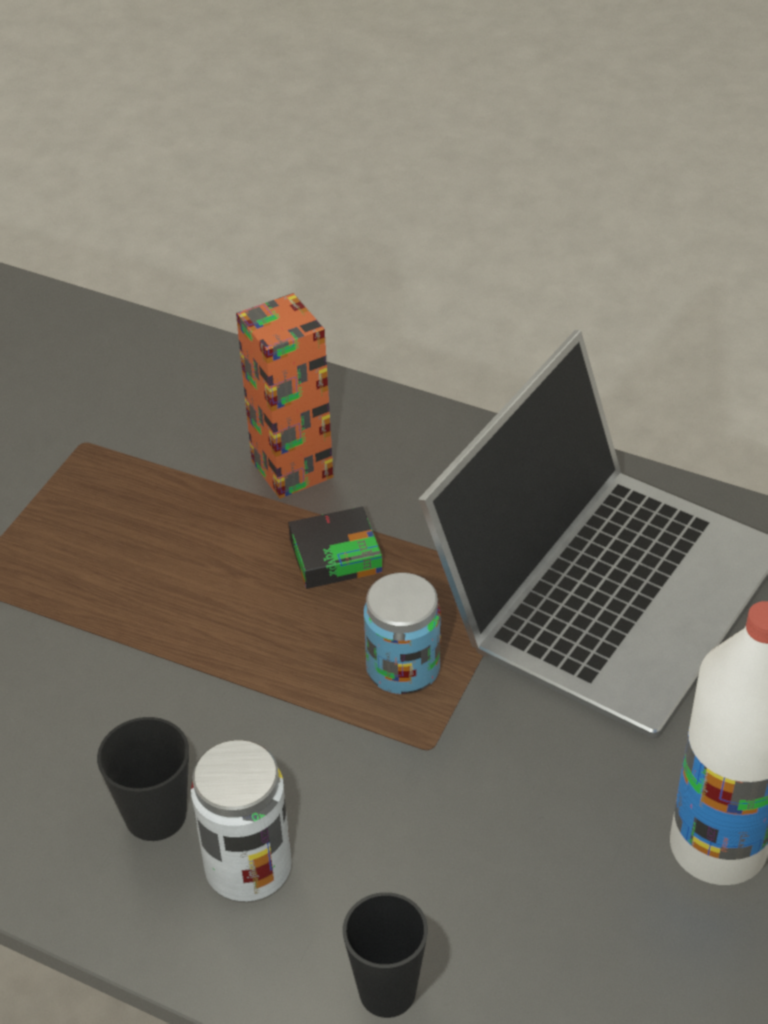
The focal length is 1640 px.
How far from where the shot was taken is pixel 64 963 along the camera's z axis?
4.667 feet

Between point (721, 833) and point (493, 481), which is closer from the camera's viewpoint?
point (721, 833)

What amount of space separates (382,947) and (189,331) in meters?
0.908

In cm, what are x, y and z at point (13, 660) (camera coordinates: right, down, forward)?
(-37.5, 15.0, 166.1)

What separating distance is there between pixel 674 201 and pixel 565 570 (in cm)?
197.5

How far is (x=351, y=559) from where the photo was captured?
1.709 m

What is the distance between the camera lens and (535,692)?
5.309ft

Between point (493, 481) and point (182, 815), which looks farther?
point (493, 481)

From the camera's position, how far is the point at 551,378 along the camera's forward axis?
1.689 m

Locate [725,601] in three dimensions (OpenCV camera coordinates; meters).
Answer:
(0.349, 0.092, 1.679)

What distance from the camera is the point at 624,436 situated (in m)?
2.978

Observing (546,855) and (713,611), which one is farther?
(713,611)

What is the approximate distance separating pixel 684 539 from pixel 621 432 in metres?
1.260

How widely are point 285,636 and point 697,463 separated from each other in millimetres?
1429

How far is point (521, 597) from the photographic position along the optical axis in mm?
1689

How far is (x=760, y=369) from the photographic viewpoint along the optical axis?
3103 mm

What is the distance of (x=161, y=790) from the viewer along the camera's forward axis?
143.7cm
